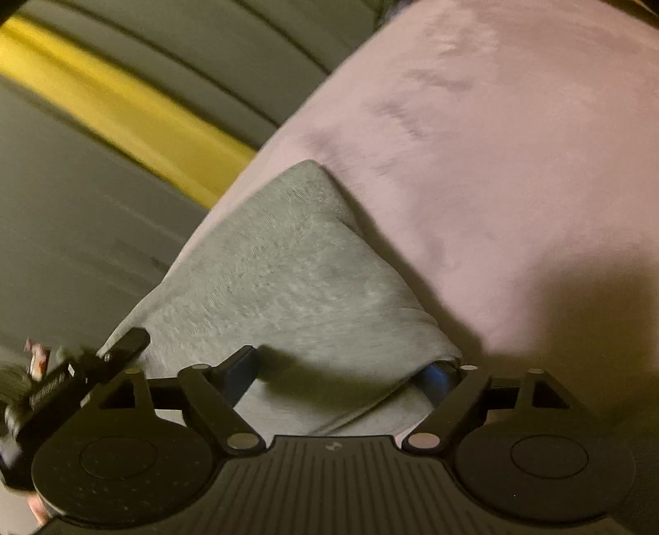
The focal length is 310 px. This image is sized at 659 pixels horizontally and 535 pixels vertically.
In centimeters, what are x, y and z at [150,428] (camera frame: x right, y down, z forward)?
(-4.1, 3.3, 5.5)

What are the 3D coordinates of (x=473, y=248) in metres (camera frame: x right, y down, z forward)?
(0.083, -0.019, 0.170)

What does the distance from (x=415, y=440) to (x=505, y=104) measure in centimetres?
24.8

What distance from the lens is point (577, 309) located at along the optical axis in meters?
0.117

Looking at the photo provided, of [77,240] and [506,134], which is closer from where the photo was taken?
[506,134]

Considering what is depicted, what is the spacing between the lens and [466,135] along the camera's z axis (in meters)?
0.203

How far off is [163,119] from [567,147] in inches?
46.39

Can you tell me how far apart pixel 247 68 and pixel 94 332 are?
1.678 meters

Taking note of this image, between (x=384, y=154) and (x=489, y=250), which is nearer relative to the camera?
(x=489, y=250)

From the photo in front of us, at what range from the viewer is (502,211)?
0.539 feet

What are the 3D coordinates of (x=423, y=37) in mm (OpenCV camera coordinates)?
(123, -331, 307)

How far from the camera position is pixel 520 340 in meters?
0.132

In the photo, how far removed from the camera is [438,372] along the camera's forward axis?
0.105 meters

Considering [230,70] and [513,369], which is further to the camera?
[230,70]

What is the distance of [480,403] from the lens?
75mm

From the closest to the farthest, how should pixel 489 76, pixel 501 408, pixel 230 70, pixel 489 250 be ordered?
pixel 501 408 → pixel 489 250 → pixel 489 76 → pixel 230 70

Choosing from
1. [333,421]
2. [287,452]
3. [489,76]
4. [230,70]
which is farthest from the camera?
[230,70]

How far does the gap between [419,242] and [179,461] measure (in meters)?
0.184

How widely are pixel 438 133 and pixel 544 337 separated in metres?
0.181

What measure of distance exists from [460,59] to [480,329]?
28.3cm

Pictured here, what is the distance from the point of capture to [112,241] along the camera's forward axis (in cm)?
115.4

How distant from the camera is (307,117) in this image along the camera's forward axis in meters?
0.419

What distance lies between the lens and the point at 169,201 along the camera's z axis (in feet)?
3.768
